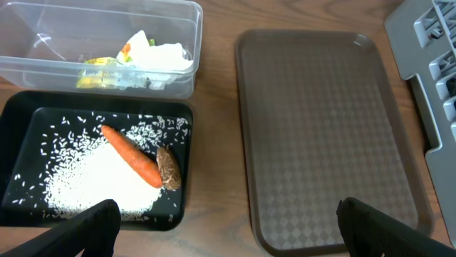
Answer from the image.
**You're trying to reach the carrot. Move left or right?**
Left

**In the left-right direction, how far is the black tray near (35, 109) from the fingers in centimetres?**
Left: 31.5 centimetres

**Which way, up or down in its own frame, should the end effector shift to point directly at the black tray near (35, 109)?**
Down

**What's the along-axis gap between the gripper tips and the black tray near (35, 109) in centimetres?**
~27.6 centimetres

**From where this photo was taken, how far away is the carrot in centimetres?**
~34.1 centimetres

